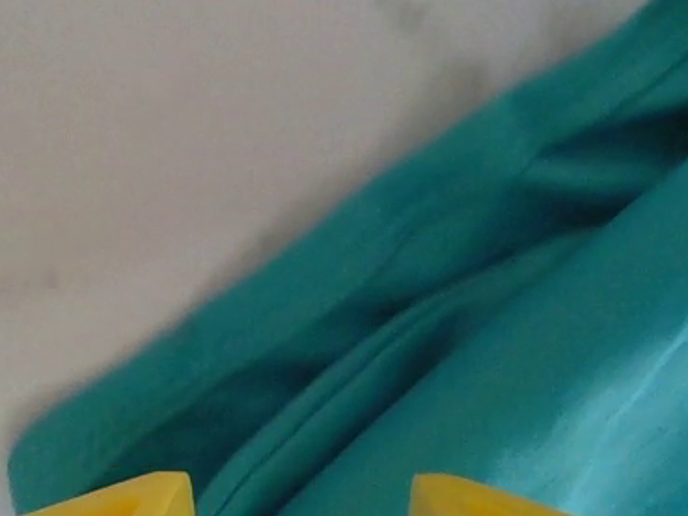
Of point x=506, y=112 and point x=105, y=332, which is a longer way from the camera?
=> point x=506, y=112
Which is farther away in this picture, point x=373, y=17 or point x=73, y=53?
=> point x=373, y=17
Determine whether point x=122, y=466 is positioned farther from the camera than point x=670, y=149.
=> no
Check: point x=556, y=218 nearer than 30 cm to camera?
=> yes
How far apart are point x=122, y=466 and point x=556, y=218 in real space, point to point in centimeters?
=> 9.2 cm
